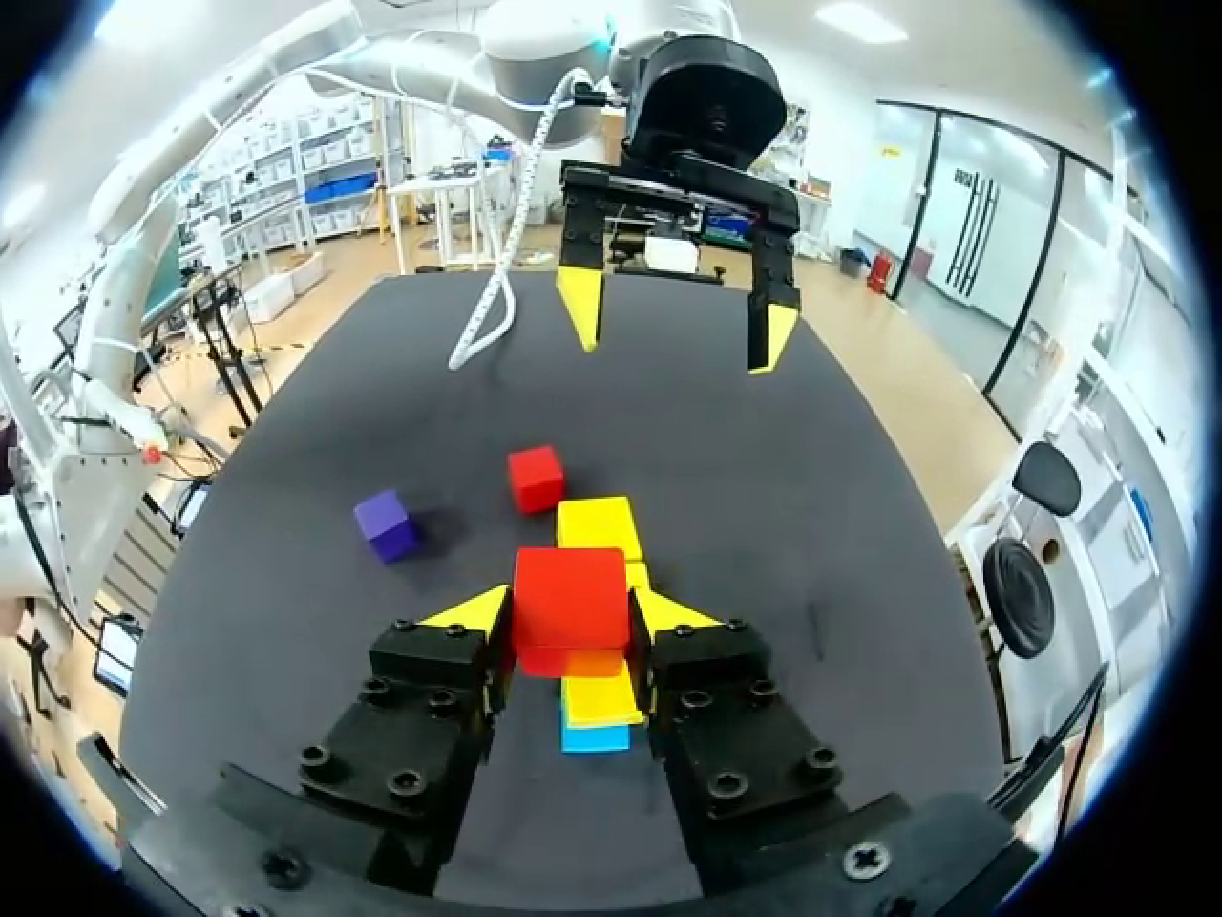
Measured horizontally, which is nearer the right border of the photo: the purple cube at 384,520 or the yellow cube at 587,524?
the yellow cube
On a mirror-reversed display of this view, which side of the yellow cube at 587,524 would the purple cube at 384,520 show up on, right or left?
right
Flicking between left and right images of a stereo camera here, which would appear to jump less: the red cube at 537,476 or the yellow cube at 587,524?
the red cube
